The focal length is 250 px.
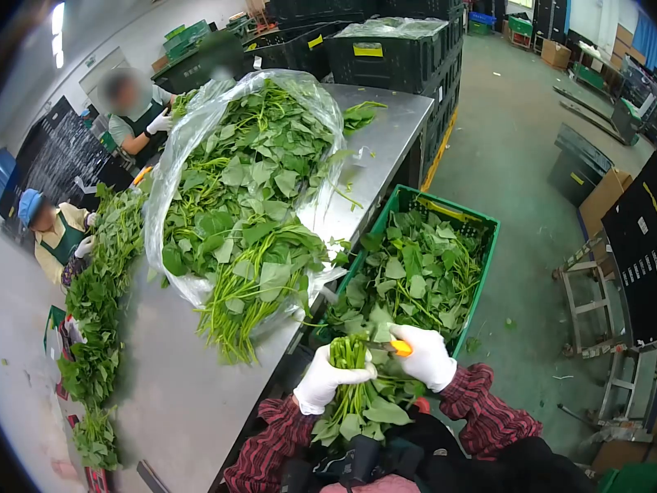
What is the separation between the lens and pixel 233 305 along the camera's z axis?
43.7cm

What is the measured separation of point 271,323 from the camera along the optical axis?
503mm

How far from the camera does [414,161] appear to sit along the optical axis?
106.7 centimetres

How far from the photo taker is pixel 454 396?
0.926 feet

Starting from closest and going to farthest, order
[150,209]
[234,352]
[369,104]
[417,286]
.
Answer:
[234,352], [150,209], [417,286], [369,104]

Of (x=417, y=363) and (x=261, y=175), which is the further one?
(x=261, y=175)

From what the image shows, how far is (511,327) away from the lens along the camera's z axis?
107.3cm

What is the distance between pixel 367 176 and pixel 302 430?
1.903 ft

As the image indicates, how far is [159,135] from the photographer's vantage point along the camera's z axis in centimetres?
109.3

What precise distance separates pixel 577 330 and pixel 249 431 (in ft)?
5.150

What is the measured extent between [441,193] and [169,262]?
1514mm

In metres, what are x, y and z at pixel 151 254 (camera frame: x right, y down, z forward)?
(-0.474, 0.013, 0.549)

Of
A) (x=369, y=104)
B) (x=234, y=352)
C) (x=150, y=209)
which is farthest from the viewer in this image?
(x=369, y=104)

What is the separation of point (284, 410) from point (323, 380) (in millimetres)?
77

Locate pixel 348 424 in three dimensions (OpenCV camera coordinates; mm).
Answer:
(24, 249, 289)

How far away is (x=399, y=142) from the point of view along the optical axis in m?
0.673

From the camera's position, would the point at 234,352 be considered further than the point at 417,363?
Yes

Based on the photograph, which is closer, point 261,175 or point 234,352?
point 234,352

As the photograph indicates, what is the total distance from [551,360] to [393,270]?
118.7 cm

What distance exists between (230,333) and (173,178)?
0.438 metres

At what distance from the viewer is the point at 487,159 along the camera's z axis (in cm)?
152.1

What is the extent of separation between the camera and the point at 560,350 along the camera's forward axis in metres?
0.867

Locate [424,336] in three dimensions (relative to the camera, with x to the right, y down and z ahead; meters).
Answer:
(0.136, 0.129, 0.326)
